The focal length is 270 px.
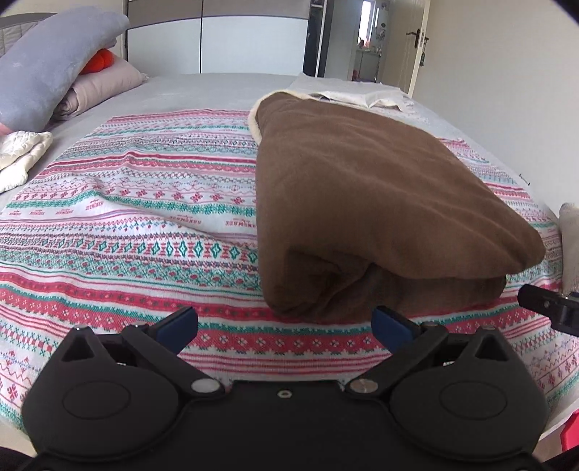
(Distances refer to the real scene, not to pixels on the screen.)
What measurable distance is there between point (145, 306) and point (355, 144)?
0.26m

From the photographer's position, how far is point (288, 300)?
178mm

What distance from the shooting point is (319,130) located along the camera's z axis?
0.29 meters

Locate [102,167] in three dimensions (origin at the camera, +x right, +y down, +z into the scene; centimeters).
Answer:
(-31.1, -13.3, 37.9)

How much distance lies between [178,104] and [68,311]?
2.356 feet

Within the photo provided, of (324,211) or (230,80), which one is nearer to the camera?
(324,211)

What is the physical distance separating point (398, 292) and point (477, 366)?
14.5cm

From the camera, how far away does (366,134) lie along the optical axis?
0.30 meters

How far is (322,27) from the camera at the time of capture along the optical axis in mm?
1586

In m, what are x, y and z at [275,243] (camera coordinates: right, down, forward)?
(-0.004, -0.001, 0.172)

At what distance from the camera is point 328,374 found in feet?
0.57

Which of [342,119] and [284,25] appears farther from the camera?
[284,25]

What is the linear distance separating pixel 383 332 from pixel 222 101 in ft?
2.62

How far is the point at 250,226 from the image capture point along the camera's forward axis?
0.29m

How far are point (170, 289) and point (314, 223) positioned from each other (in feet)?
0.45

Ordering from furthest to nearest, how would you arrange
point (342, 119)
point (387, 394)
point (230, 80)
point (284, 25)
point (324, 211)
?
point (284, 25), point (230, 80), point (342, 119), point (324, 211), point (387, 394)

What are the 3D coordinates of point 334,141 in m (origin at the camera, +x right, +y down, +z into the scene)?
(0.056, -0.109, 0.268)

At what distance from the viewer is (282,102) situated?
37.7 cm

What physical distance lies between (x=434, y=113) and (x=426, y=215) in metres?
1.13

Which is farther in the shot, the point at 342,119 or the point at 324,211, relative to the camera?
the point at 342,119

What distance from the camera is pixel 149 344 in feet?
0.26

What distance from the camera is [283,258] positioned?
0.17 meters

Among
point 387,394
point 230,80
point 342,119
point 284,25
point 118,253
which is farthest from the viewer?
point 284,25
